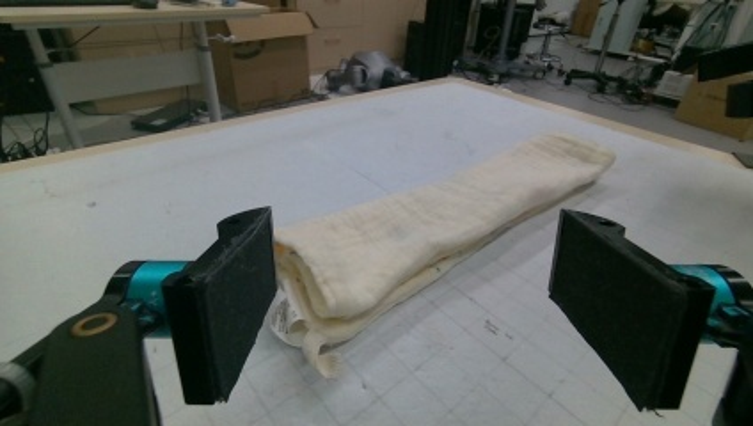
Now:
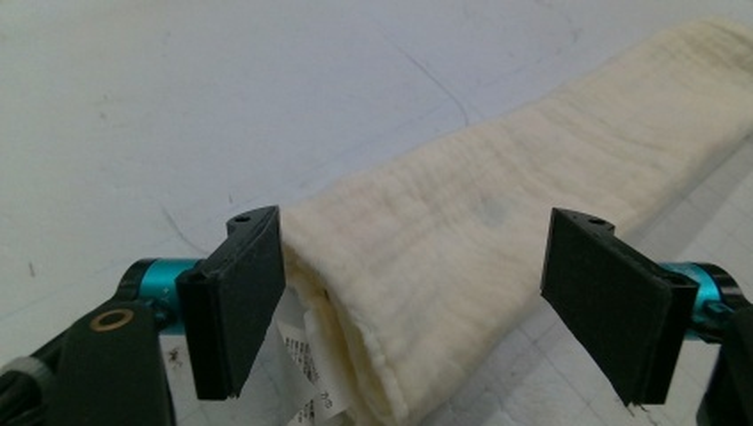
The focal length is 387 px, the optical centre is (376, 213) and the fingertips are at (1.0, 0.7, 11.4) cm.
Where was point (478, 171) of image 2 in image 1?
[391, 215]
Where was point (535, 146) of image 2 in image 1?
[427, 200]
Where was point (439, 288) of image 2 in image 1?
[363, 266]
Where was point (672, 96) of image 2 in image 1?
[523, 172]
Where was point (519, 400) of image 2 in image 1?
[419, 329]
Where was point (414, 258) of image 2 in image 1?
[349, 253]
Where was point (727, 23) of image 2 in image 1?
[557, 134]
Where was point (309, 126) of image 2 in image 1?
[292, 209]
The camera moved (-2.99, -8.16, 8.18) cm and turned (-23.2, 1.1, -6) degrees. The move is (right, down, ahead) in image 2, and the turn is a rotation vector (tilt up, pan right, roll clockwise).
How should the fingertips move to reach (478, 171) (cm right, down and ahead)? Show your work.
In image 1: (391, 215)
Lens distortion: small
Without the rotation = (391, 215) rotated by (23.2, -1.1, 6) degrees = (393, 51)
Disparity in y = 51 - 171 = -120 px
Pixels from centre = 51 - 213 = -162 px
Depth = (focal length * move down - pixels from centre * move ahead) / disparity = (387 * (-8.16) - (-162) * 8.18) / (-120) = (-3157.92 - (-1325.16)) / (-120) = -1832.76 / (-120) = 15.3 cm
Right of the camera = (x - centre x) * depth / focal length = (478 - 376) * 15.3 / 387 = 4.0 cm
Down from the camera = (y - centre y) * depth / focal length = (171 - 213) * 15.3 / 387 = -1.7 cm
From the fingertips = (right, down, depth) - fingertips = (4.0, -1.7, 15.3) - (1.0, 0.7, 11.4) = (3.0, -2.4, 3.9) cm
Would the fingertips close on that exact spot? no
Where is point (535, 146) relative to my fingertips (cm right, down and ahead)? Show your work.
In image 1: (427, 200)
Lens distortion: small
Without the rotation = (427, 200) rotated by (23.2, -1.1, 6) degrees = (434, 38)
Disparity in y = 38 - 146 = -108 px
Pixels from centre = 38 - 213 = -175 px
Depth = (focal length * move down - pixels from centre * move ahead) / disparity = (387 * (-8.16) - (-175) * 8.18) / (-108) = (-3157.92 - (-1431.5)) / (-108) = -1726.42 / (-108) = 16.0 cm
Right of the camera = (x - centre x) * depth / focal length = (535 - 376) * 16.0 / 387 = 6.6 cm
Down from the camera = (y - centre y) * depth / focal length = (146 - 213) * 16.0 / 387 = -2.8 cm
From the fingertips = (right, down, depth) - fingertips = (6.6, -2.8, 16.0) - (1.0, 0.7, 11.4) = (5.6, -3.5, 4.6) cm
Would the fingertips close on that exact spot? no
